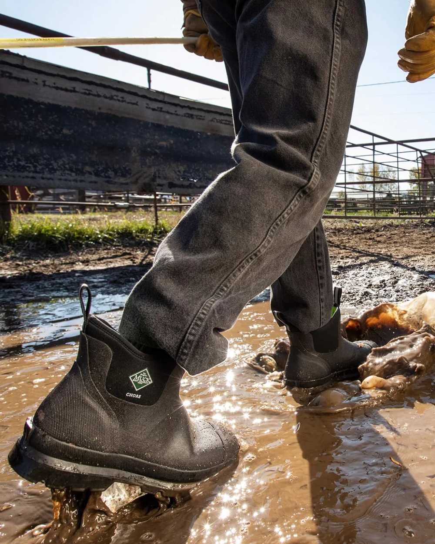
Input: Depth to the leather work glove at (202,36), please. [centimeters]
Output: Approximately 135.8 cm.
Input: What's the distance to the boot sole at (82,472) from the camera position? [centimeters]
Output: 81.2 cm or so.
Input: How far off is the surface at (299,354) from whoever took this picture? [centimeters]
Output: The depth is 117.8 cm.
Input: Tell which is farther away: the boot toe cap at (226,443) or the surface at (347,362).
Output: My answer is the surface at (347,362).
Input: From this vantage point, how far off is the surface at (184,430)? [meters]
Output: 0.897 m from the camera.
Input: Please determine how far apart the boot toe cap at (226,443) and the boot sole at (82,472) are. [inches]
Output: Somewhere around 9.1 in.
